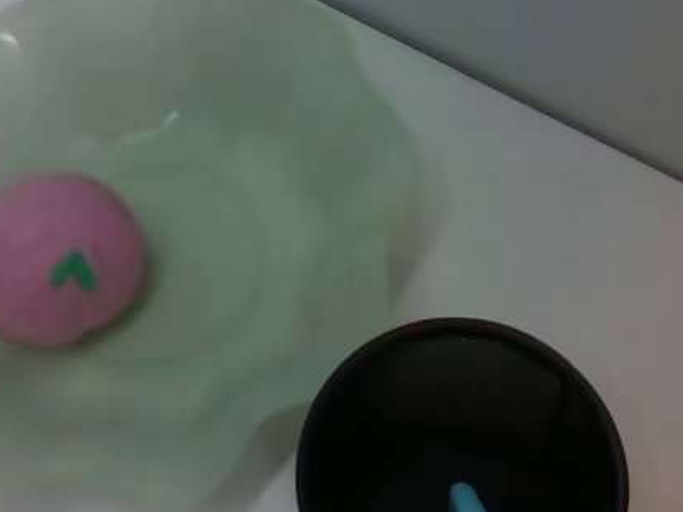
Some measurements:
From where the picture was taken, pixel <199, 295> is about 39 cm away.
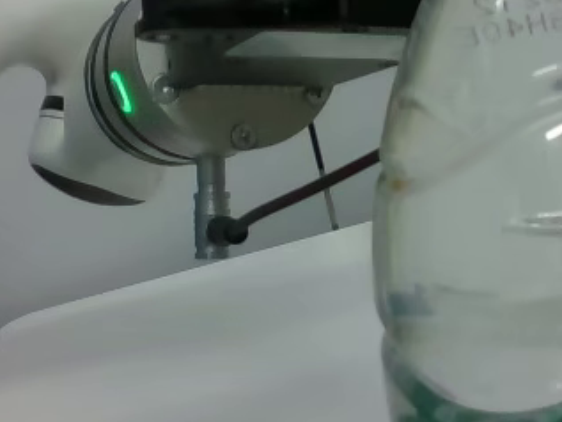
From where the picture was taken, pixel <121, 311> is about 72 cm away.
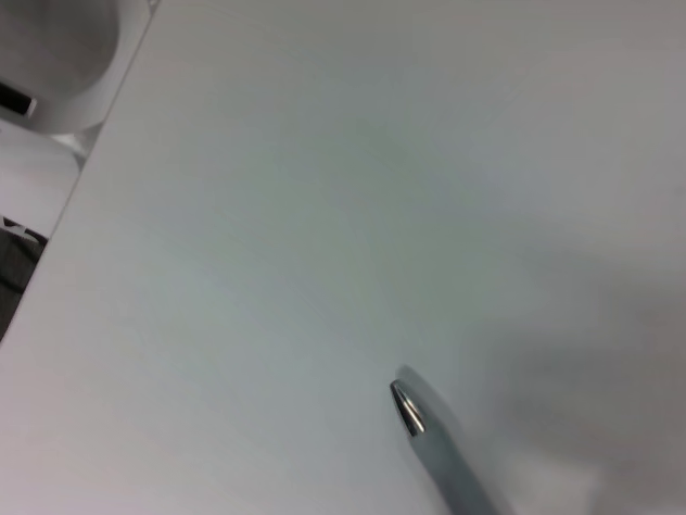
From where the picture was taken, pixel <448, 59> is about 21 cm away.
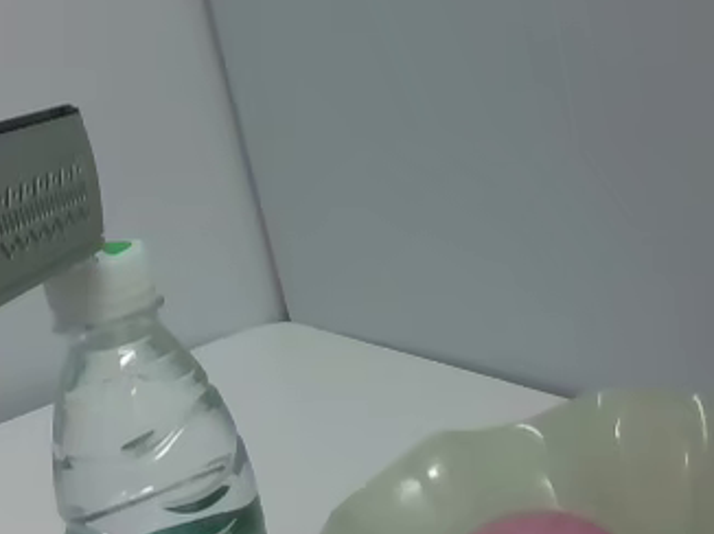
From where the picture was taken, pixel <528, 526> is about 43 cm away.
